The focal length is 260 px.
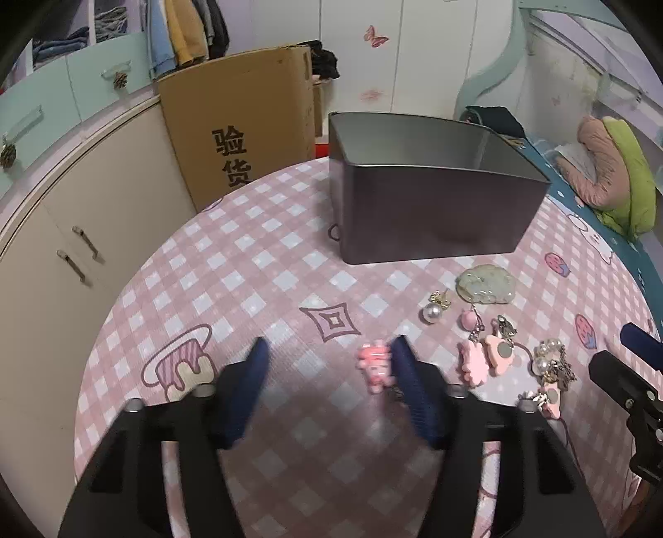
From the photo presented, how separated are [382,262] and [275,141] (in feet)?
2.241

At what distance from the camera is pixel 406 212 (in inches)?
5.08

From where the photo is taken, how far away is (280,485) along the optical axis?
8.4 cm

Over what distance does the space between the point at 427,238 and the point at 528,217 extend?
0.082m

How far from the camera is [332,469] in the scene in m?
0.089

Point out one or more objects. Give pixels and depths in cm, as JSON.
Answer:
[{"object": "pale green jade pendant", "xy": [487, 284], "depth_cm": 14.0}, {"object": "pink checked tablecloth", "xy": [265, 265], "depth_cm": 16.0}, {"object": "small pink figure charm", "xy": [375, 366], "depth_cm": 12.0}, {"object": "open grey metal box", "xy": [431, 215], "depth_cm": 13.2}, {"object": "pearl earring", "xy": [433, 312], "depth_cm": 12.9}, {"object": "cardboard box", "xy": [240, 123], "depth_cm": 61.7}]

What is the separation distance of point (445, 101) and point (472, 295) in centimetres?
149.2

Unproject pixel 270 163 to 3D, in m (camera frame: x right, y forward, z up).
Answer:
(-0.198, 0.737, 0.362)

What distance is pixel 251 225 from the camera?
0.184 metres

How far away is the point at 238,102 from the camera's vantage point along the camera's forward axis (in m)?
0.559

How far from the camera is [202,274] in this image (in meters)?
0.156

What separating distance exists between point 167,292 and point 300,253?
0.096 m

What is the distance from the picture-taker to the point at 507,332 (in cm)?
11.9

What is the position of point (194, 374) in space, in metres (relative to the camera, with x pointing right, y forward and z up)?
(-0.074, 0.115, -0.052)

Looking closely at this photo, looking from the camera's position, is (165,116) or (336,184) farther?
(165,116)

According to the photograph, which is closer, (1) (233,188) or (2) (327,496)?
(2) (327,496)

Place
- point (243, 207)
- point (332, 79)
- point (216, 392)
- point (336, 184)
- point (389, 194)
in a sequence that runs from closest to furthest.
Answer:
point (216, 392)
point (389, 194)
point (336, 184)
point (243, 207)
point (332, 79)

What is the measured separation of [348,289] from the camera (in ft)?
0.487
